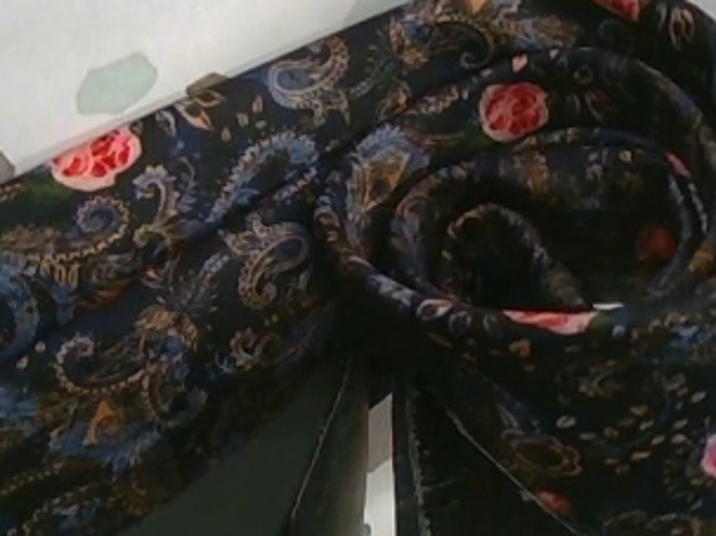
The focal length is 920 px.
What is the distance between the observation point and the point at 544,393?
11.6 centimetres

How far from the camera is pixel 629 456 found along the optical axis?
122mm

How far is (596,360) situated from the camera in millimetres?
111

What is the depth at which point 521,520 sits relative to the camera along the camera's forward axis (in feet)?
0.27

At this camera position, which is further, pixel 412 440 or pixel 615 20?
pixel 615 20

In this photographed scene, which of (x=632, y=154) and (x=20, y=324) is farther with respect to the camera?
(x=632, y=154)

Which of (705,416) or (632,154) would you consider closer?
(705,416)

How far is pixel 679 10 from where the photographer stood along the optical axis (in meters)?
0.13

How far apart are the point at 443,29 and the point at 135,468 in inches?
3.08

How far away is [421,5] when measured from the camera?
141 millimetres

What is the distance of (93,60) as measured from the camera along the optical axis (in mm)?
123

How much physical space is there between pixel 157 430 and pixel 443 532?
0.06 m

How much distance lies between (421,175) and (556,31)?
0.107 ft

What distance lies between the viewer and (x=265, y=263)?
0.13m

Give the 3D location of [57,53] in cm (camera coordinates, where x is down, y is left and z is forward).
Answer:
(-2.8, 3.9, 12.1)

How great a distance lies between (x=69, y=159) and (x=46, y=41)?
0.01 metres

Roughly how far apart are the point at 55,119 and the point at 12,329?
1.09 inches

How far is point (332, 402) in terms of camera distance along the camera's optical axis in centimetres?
11.7

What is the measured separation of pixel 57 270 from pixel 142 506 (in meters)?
0.04

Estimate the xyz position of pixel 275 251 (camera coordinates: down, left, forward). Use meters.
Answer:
(-0.002, 0.011, 0.132)

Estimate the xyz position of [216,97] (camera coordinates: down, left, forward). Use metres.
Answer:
(-0.024, 0.020, 0.130)
